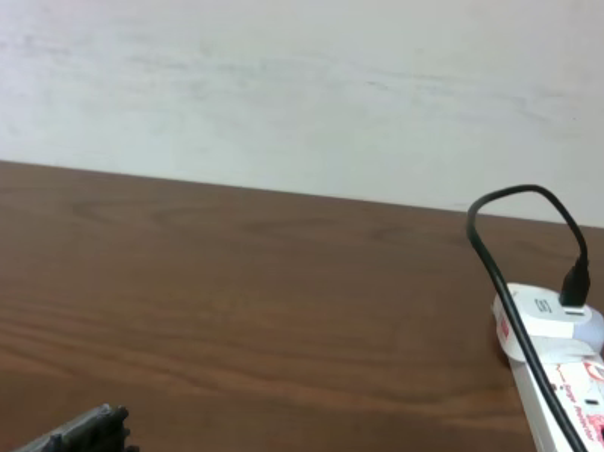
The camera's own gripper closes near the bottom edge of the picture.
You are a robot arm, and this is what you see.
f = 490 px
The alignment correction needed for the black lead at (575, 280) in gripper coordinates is 0.152 meters right and 0.079 meters down.
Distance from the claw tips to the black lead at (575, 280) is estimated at 0.296 meters.
